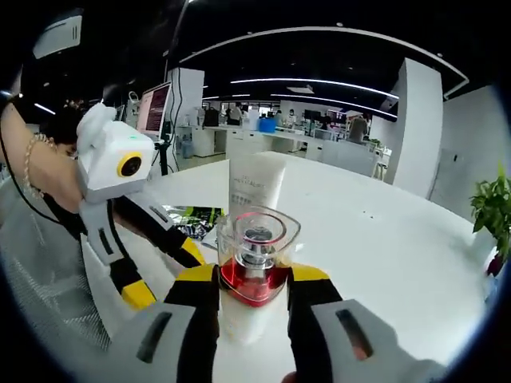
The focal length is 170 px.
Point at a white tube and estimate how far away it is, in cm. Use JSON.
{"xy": [256, 175], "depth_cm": 14.8}
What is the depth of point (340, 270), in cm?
24.4
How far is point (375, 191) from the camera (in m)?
0.63
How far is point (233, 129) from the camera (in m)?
2.92
